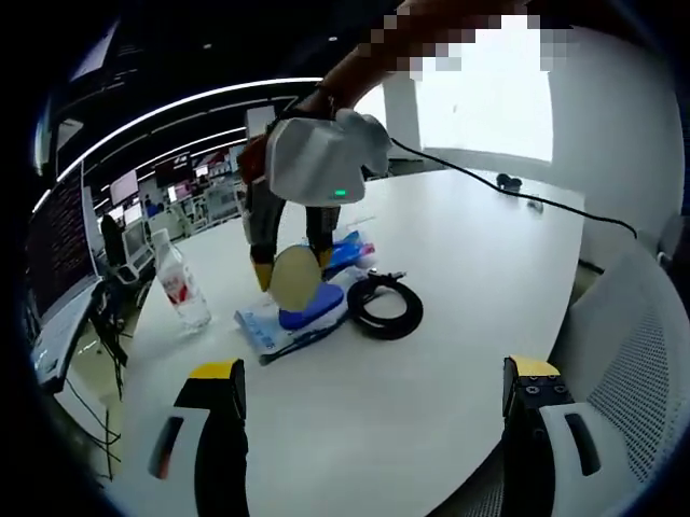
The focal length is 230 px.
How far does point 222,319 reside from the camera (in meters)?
0.327

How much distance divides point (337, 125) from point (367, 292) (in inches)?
9.82

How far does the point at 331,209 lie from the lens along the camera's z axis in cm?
24.2

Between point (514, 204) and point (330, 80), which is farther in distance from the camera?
point (514, 204)

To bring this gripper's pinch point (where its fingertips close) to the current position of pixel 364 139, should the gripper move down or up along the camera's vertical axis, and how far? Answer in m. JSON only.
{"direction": "up", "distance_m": 0.141}

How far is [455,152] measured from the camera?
2.393 meters

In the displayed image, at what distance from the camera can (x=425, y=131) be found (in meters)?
2.621

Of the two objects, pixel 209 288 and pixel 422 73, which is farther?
pixel 422 73

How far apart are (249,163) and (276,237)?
0.081m

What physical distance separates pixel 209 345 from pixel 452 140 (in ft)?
9.797

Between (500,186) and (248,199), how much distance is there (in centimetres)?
122.2

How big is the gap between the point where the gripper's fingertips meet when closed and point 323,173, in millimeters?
118

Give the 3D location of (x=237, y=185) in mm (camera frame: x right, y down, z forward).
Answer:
(-1747, -1079, 2603)

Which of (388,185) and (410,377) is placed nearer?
(410,377)

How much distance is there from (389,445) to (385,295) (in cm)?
22.6

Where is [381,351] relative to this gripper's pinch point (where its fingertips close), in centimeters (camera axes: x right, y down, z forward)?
(2.0, 5.2, 13.3)

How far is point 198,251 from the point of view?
2.106 ft

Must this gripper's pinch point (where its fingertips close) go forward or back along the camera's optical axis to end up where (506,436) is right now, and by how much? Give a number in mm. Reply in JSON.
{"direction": "back", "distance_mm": 67}

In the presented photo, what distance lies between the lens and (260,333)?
0.281m

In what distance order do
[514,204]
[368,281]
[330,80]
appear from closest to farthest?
[330,80] < [368,281] < [514,204]

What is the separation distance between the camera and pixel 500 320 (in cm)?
27.0

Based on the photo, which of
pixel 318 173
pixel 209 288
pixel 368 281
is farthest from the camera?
pixel 209 288

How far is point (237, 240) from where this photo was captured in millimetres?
668

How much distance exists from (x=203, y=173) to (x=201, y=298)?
6.214m

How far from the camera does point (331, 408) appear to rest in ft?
0.638

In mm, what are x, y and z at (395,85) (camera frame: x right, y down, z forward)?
(412, -2600, 2528)

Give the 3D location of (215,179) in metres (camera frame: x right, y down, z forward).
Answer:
(-3.971, -2.256, 4.704)
